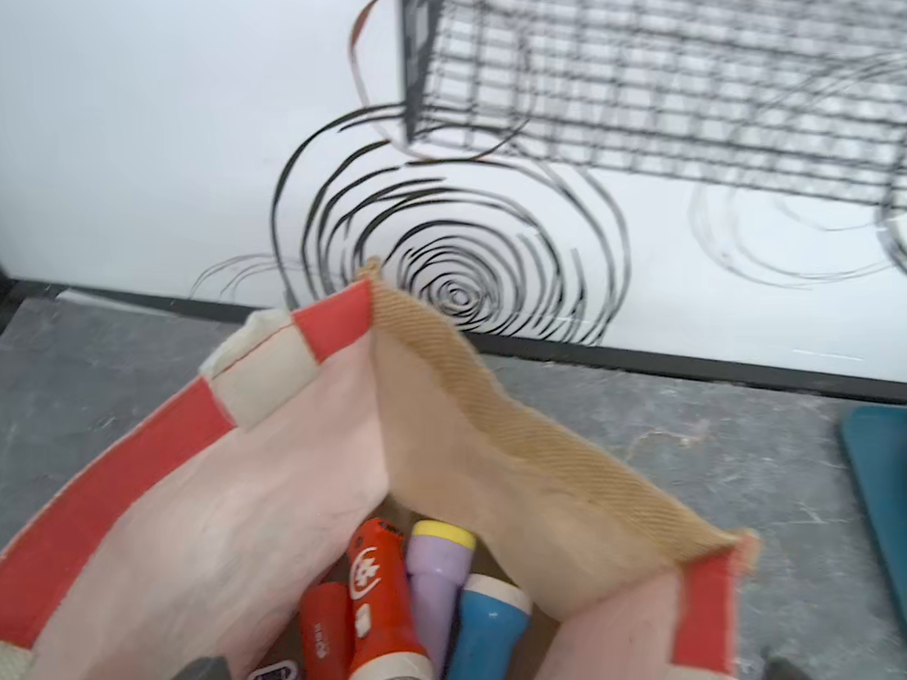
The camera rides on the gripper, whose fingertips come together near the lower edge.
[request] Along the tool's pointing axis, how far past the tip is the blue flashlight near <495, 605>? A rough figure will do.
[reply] 18 cm
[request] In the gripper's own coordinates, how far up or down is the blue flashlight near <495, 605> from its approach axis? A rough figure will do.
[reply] down 19 cm
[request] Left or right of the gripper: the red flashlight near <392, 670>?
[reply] left
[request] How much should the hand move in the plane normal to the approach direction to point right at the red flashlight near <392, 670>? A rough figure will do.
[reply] left 5 cm / down 18 cm
